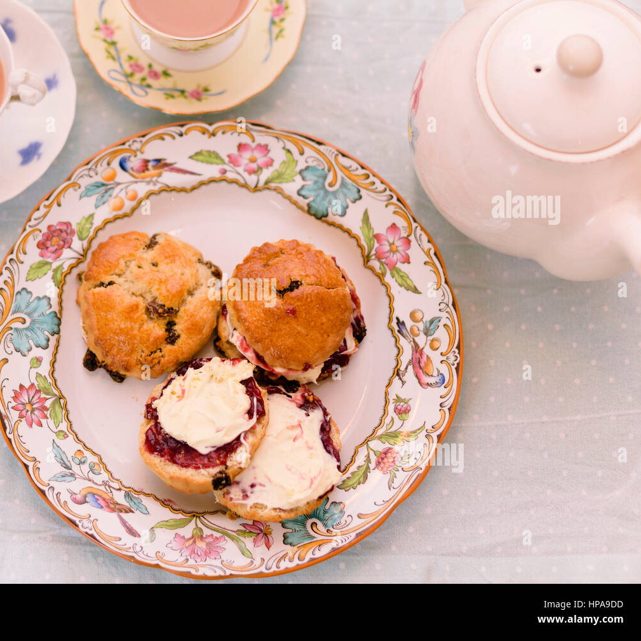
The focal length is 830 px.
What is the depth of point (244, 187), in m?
0.454
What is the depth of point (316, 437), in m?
0.415
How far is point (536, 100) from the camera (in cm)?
33.5
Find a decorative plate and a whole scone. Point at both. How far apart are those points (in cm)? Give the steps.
Decorative plate: at (225, 228), depth ~ 45.7 cm
Whole scone: at (145, 304), depth ~ 42.2 cm
Offset in the image plane ~ 5.8 cm
Depth offset = 45.7 - 42.2 = 3.5 cm
Total distance = sqrt(offset in the image plane**2 + depth offset**2) = sqrt(5.8**2 + 3.5**2) = 6.8 cm
